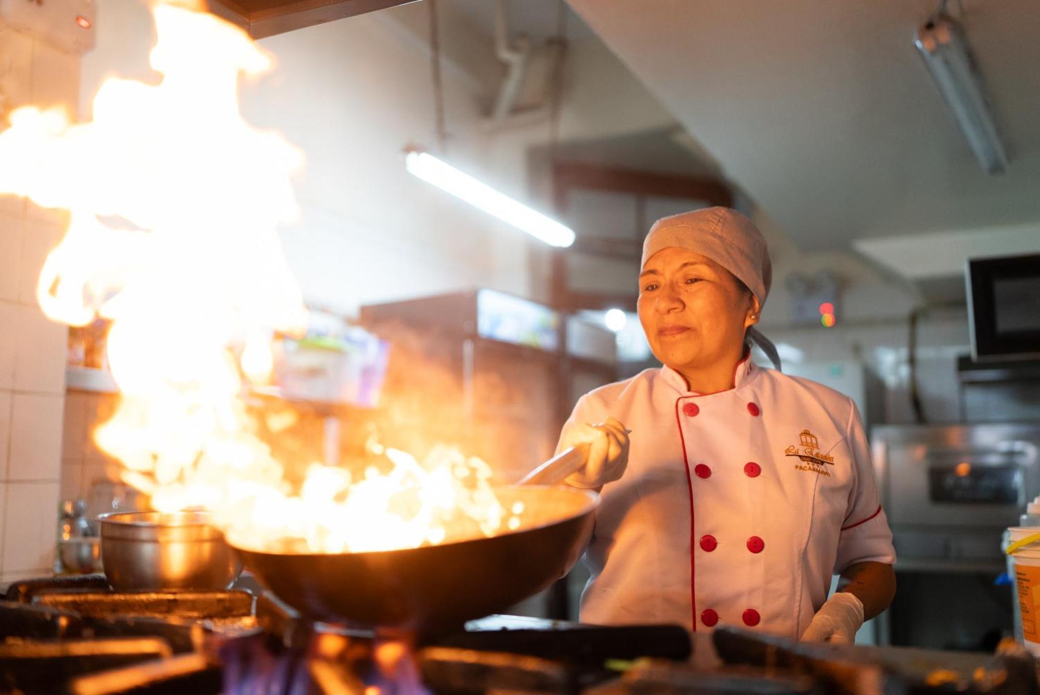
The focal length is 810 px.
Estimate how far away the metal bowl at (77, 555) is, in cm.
270.7
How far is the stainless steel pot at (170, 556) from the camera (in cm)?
121.5
